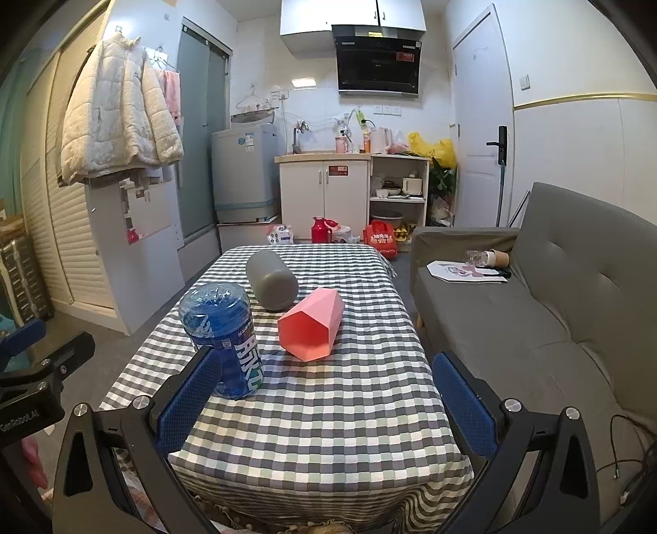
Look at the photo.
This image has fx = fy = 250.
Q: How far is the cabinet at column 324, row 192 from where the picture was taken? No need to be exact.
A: It's 1924 millimeters away.
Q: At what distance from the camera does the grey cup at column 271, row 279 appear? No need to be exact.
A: Estimated at 364 millimeters.
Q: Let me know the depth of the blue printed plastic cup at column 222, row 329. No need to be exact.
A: Looks like 200 millimeters.
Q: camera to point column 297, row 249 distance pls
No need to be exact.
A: It's 648 millimeters away.
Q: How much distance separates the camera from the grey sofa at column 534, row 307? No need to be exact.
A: Its depth is about 713 millimeters.
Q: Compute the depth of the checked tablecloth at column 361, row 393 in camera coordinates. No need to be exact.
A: Its depth is about 242 millimeters.
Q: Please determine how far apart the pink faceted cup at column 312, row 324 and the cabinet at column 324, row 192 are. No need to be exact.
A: My estimate is 1798 millimeters.
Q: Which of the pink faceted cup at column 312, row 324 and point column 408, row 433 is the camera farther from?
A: The pink faceted cup at column 312, row 324, it's more distant.
